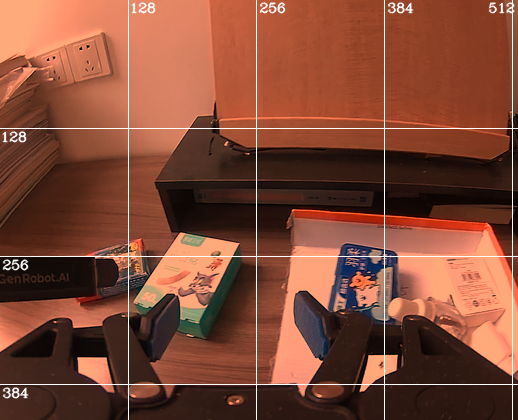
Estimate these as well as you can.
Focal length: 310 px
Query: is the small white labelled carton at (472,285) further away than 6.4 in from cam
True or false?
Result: true
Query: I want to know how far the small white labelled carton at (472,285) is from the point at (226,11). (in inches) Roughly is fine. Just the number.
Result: 15
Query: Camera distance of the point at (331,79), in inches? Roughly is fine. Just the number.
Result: 13
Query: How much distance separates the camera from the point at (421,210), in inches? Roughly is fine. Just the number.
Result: 14
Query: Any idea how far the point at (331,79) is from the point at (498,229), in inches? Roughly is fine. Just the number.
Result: 12
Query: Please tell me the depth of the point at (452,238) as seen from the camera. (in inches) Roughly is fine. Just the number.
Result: 12
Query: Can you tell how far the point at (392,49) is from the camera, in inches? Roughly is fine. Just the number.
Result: 12
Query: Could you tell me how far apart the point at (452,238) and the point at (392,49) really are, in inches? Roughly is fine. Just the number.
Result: 9
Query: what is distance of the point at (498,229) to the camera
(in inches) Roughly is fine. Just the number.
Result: 13
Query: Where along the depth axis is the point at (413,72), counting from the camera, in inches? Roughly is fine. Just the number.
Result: 12
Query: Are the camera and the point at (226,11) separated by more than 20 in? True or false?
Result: false
